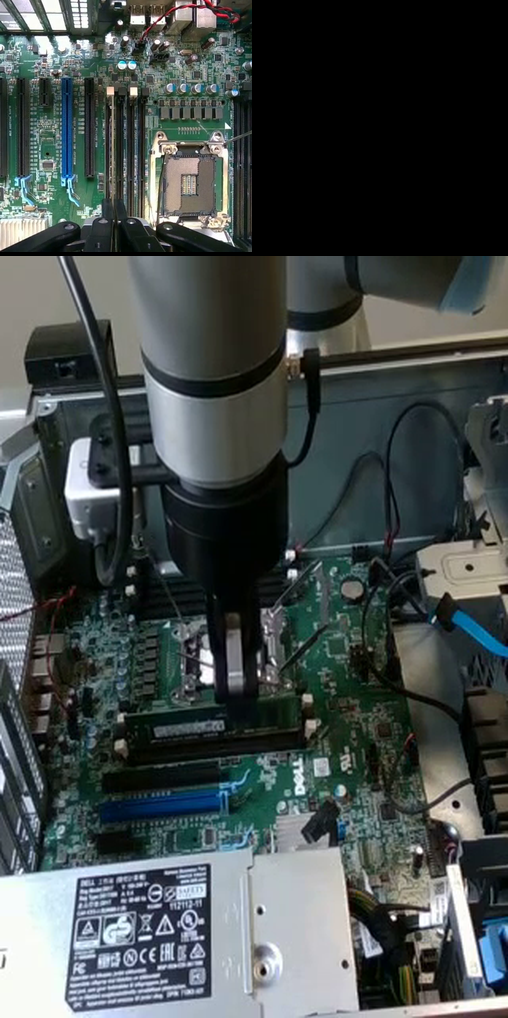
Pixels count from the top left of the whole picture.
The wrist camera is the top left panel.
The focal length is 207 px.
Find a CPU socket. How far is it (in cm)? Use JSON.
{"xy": [189, 180], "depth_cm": 19.7}
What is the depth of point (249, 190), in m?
0.198
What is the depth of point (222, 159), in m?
0.199
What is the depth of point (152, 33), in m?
0.196
